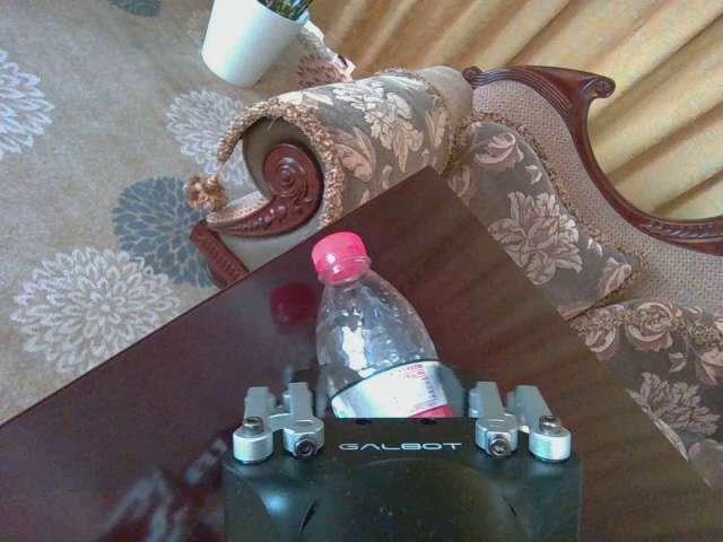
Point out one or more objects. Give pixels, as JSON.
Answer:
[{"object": "bottle", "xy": [371, 351]}]

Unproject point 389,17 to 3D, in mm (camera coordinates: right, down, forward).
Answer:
(115, -1189, 2020)

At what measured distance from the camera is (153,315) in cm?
106.6

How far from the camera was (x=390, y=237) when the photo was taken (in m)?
0.373

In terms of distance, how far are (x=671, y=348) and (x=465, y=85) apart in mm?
1023

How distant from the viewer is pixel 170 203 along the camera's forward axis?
1265mm

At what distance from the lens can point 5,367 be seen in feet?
2.781

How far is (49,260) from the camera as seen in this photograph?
39.20 inches

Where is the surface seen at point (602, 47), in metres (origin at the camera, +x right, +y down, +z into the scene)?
(0.944, -0.910, 1.747)

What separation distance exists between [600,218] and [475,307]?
48.61 inches

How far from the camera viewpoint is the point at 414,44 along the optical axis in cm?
205.6

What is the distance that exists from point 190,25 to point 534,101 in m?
1.361

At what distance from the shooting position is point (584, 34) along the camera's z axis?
1.753 metres

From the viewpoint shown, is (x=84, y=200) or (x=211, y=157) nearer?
(x=84, y=200)

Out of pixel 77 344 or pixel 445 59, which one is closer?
pixel 77 344

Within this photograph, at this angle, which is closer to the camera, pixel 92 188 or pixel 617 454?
pixel 617 454

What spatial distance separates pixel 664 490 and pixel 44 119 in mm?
1501

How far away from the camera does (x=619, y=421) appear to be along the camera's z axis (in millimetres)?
439
